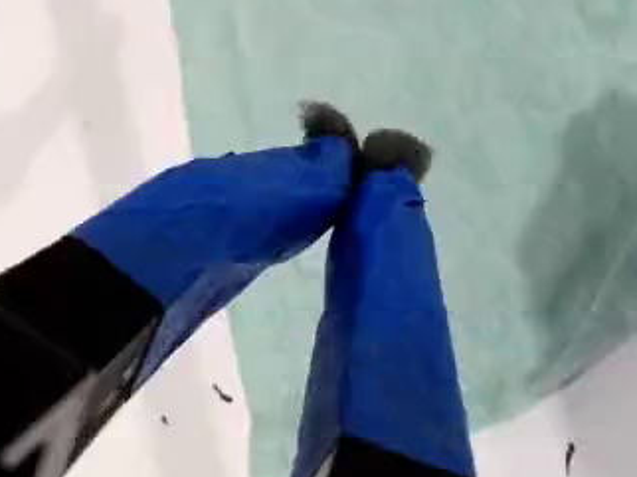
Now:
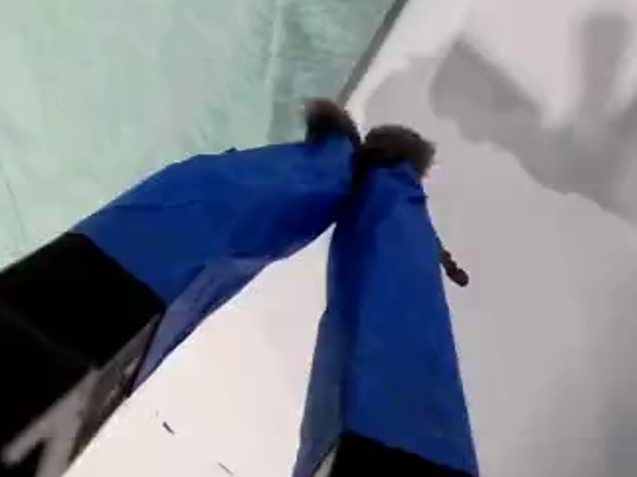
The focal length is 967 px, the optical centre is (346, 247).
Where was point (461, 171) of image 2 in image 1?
out of view
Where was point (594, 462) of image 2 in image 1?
out of view
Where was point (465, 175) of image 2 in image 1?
out of view
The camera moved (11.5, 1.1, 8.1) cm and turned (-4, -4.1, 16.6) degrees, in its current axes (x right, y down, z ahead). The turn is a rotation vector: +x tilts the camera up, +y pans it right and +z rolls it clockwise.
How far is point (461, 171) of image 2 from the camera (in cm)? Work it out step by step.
Match in image 1: out of view, so can't triangulate
Depth by eye ≈ 19.7 cm
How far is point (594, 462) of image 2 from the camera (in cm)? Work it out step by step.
Match in image 1: out of view, so can't triangulate
Depth by eye ≈ 19.1 cm
